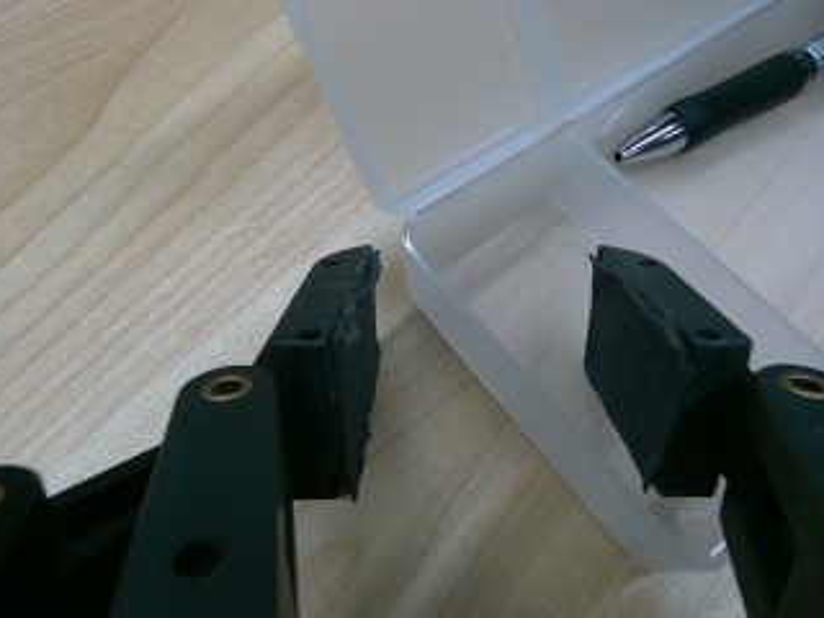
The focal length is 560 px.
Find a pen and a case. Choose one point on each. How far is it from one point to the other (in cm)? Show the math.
Pen: pixel (794, 70), depth ≈ 13.7 cm
Case: pixel (498, 209), depth ≈ 12.1 cm
Gap across the image ≈ 8.4 cm
Depth gap = 13.7 - 12.1 = 1.6 cm
Distance = √(gap across the image² + depth gap²) = √(8.4² + 1.6²) = 8.6 cm
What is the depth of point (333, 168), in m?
0.129
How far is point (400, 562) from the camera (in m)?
0.092
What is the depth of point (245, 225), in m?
0.121
